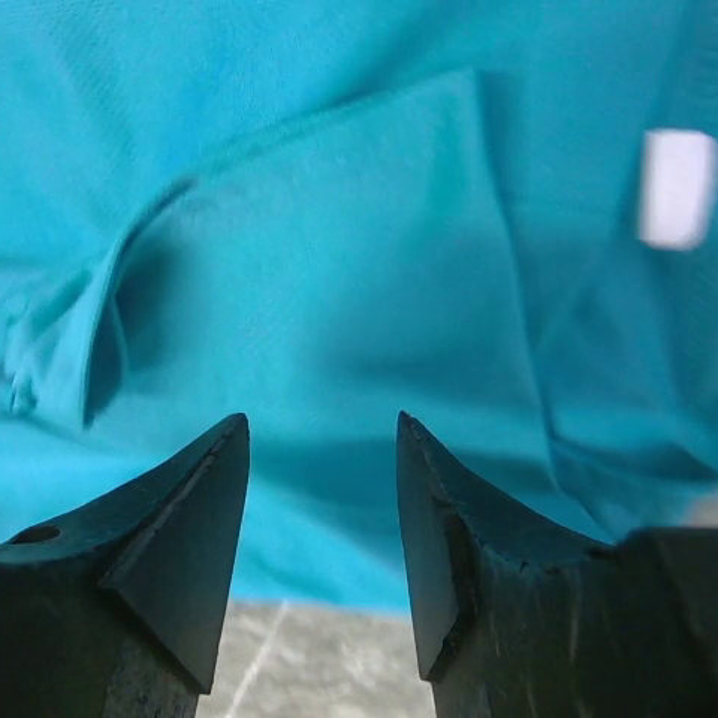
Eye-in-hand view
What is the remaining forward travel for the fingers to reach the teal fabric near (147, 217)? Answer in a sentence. Counting only the direction the gripper points, the teal fabric near (147, 217) is ahead of the jaw tips by 4.9 centimeters.
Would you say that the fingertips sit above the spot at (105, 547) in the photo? Yes.
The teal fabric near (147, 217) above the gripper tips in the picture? Yes.
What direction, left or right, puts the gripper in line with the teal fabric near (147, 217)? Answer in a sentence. Measured against the claw, the teal fabric near (147, 217) lies left.
